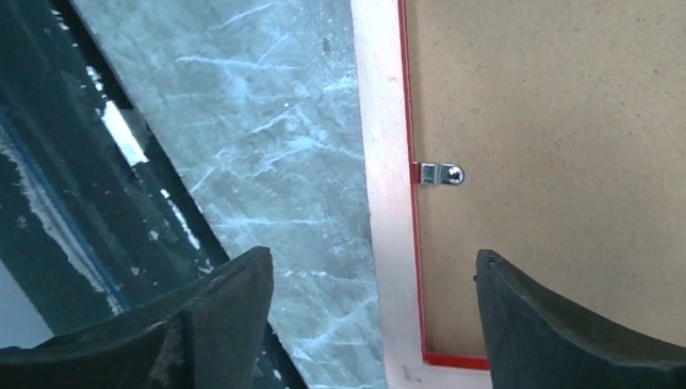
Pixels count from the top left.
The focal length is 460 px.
Tell me the distance from the viewpoint to the small metal clip at x=442, y=174.
Options: 32.8cm | 16.8cm | 8.6cm | 4.4cm
-> 16.8cm
depth of point x=147, y=155
Options: 21.9cm | 10.3cm
-> 21.9cm
camera to point x=659, y=131 distance pls
Options: 21.4cm | 6.1cm | 9.3cm | 14.1cm
-> 14.1cm
depth of point x=315, y=252
Options: 12.2cm | 20.4cm | 34.0cm | 7.3cm
-> 20.4cm
I need the actual distance from the small metal clip at x=442, y=174 to point x=206, y=268, not the on-screen one.
Options: 2.8cm | 4.6cm | 12.4cm | 7.5cm
-> 12.4cm
